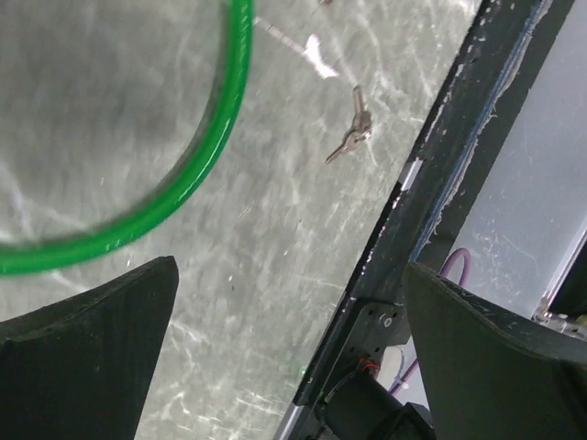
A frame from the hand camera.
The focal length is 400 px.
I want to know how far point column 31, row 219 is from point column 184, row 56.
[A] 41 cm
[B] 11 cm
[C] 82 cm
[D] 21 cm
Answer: B
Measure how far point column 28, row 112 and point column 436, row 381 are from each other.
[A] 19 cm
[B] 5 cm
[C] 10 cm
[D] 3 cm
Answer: A
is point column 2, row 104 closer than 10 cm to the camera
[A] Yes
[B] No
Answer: B
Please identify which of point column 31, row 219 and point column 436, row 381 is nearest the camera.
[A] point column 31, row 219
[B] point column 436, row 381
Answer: B
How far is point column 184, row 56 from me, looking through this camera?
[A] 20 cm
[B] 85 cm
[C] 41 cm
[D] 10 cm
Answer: A
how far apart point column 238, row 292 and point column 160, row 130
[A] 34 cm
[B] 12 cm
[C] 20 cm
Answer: B
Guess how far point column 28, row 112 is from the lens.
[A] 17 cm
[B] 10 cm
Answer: A
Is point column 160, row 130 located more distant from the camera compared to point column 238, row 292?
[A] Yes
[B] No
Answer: B
